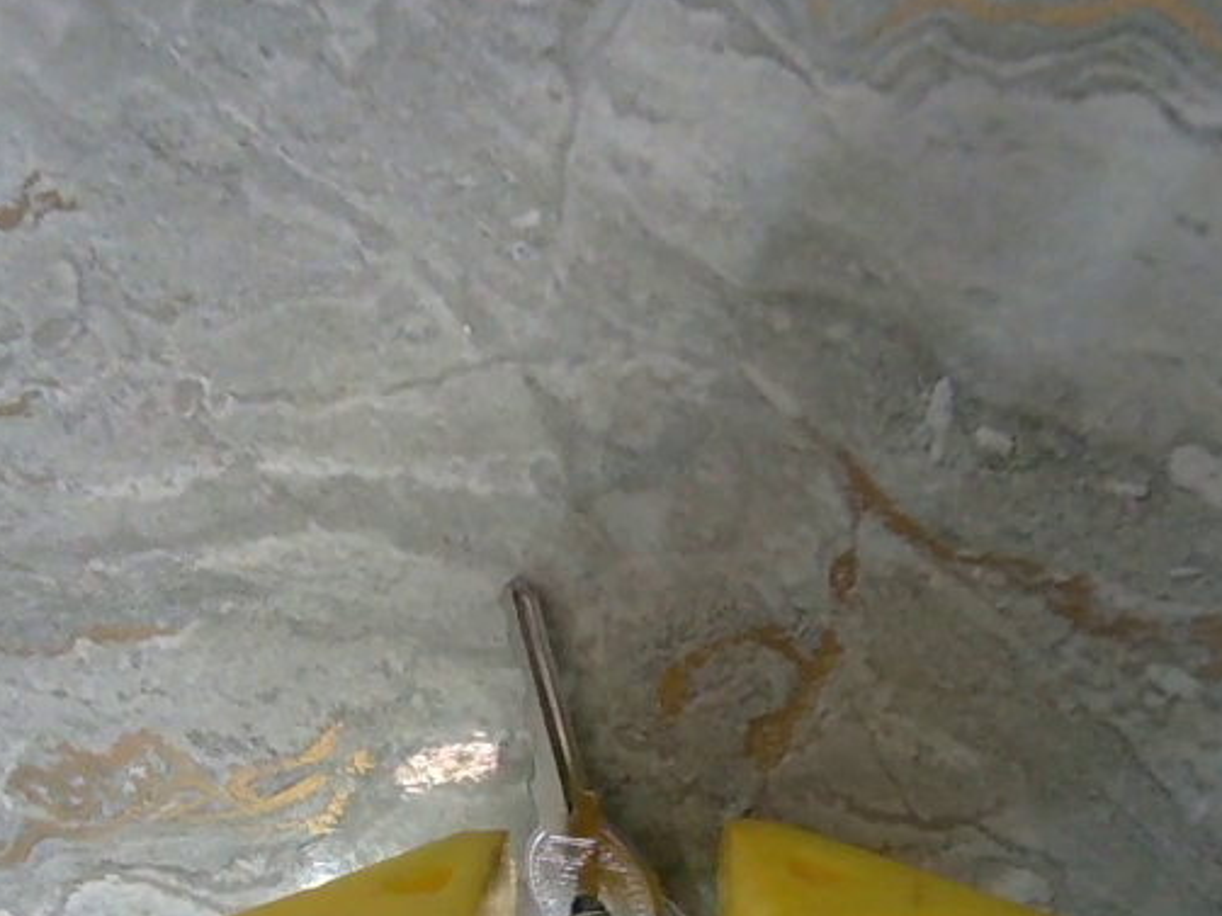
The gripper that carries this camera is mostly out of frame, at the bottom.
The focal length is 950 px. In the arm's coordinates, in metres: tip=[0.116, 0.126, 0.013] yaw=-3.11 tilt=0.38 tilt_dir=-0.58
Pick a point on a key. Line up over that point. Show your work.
Key: pixel (584, 866)
Going straight down, the gripper lands at: (621, 873)
Error right in the image ≈ -0.004 m
Error up in the image ≈ 0.000 m
Image right, in the arm's axes = (cos(yaw), sin(yaw)) = (cos(-3.11), sin(-3.11)) = (-1.000, -0.032)
Image up, in the arm's axes = (-sin(yaw), cos(yaw)) = (0.032, -1.000)
Move = error right × image right + error up × image up = -0.004 × (-1.000, -0.032) + 0.000 × (0.032, -1.000) = (0.004, 0.000) m
Target = tip + move = (0.116, 0.126) + (0.004, 0.000) = (0.120, 0.126) m
Length of the move = √(0.004² + 0.000²) = 0.004 m
Lined up already (within 0.02 m)? 0.004 < 0.02, so yes
